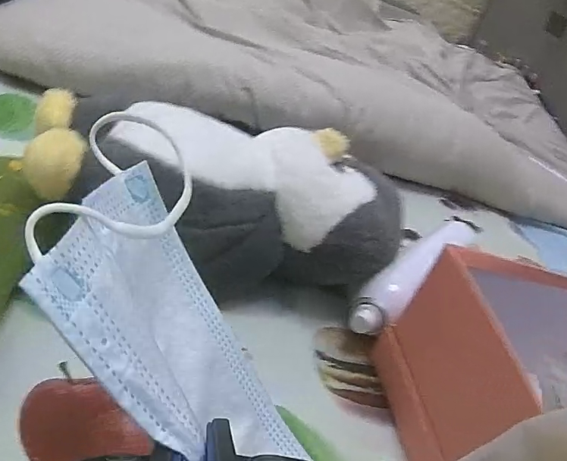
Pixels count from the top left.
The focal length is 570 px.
(1) Tell me whether point column 142, row 406 is closer to the camera than point column 196, row 379.
Solution: yes
(2) dist point column 196, row 379 to point column 483, row 14? A rough figure will do.
Solution: roughly 2167 millimeters
(3) How far into the scene is point column 104, row 255, counting from the camera? A rough figure will do.
Solution: roughly 130 millimeters
(4) For this image, determine the depth of point column 30, row 368. A rough figure will do.
Solution: roughly 320 millimeters
(5) Point column 104, row 274 and point column 483, row 14: how much farther off is the second one? A rough figure will do.
Solution: roughly 1852 millimeters
(6) Give me the range from the camera to point column 322, row 384. A rough figure will do.
Solution: roughly 412 millimeters
(7) How distant is point column 322, row 384 from point column 104, row 274? A rough figure will do.
Solution: roughly 314 millimeters
